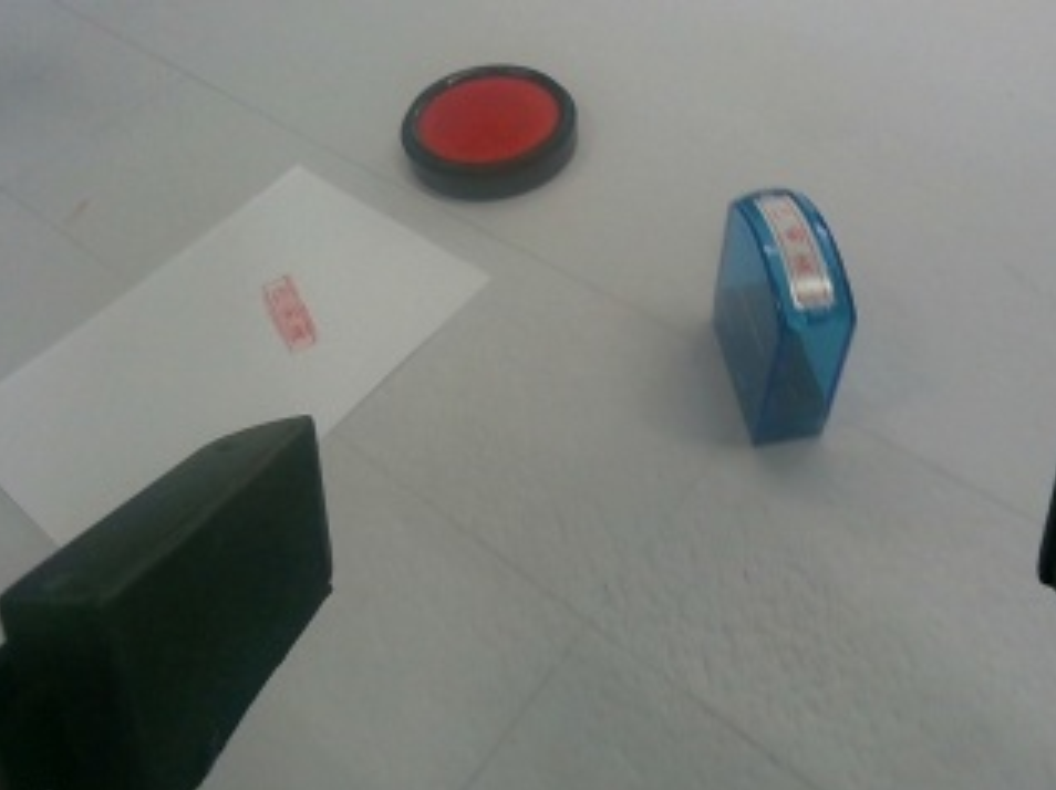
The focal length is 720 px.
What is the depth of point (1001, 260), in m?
0.246
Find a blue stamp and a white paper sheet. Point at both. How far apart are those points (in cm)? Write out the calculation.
Blue stamp: at (782, 313), depth ~ 17.1 cm
White paper sheet: at (220, 340), depth ~ 24.4 cm
Difference across the image ~ 17.3 cm
Depth difference = 24.4 - 17.1 = 7.3 cm
Distance = sqrt(difference across the image**2 + depth difference**2) = sqrt(17.3**2 + 7.3**2) = 18.8 cm
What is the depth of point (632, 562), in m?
0.194
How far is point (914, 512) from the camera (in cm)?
19.8
